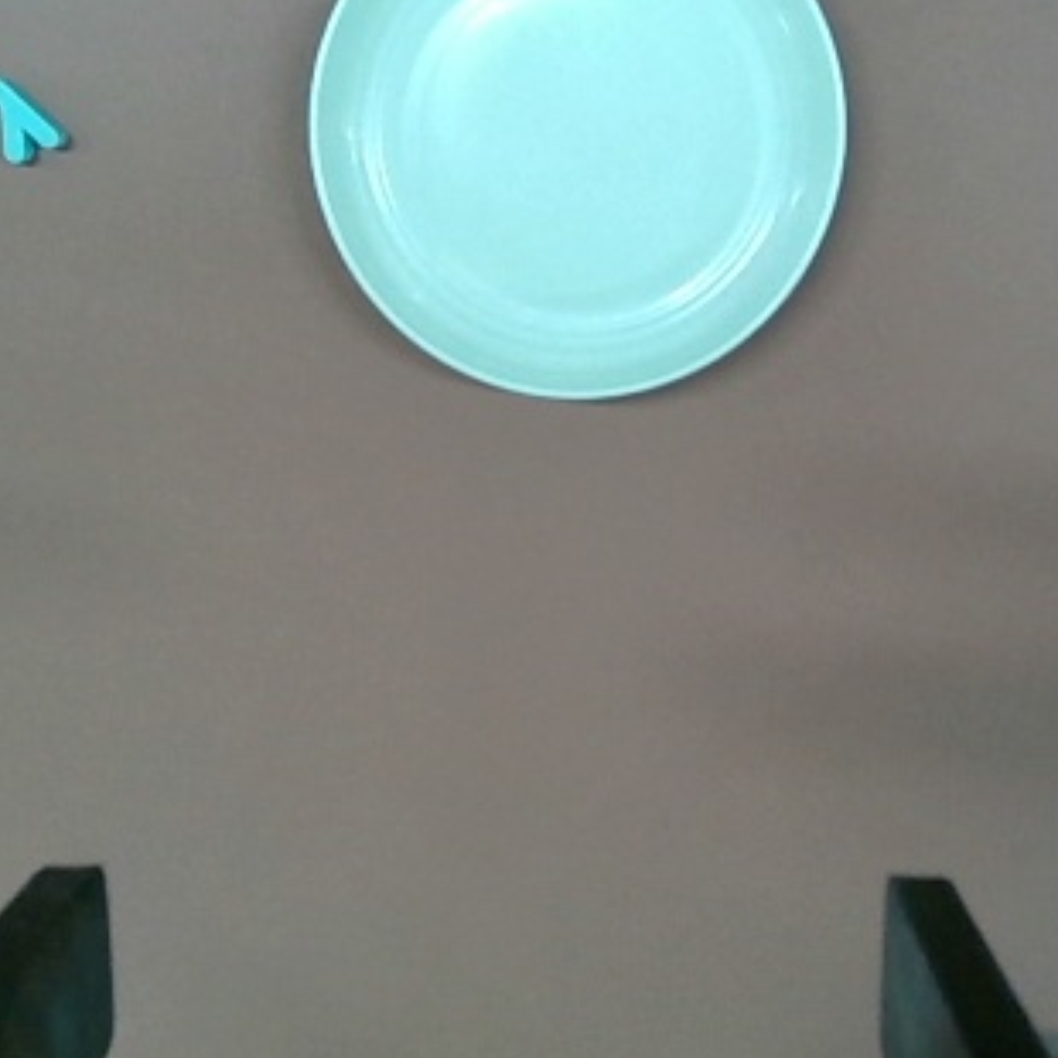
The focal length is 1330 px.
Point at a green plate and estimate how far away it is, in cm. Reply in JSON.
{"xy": [581, 121], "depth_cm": 50.7}
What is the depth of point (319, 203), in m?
0.525
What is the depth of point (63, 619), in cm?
56.9
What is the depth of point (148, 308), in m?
0.536
